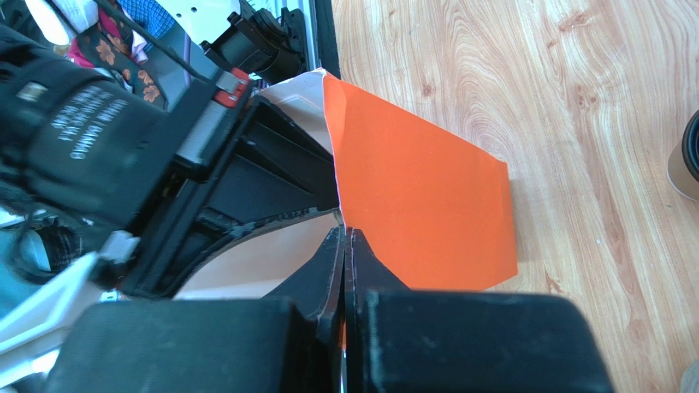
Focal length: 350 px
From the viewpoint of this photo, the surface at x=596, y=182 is 0.351 meters away.
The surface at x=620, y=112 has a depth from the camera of 0.351 meters.
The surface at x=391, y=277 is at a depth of 0.092 meters.
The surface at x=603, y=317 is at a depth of 0.332 meters.
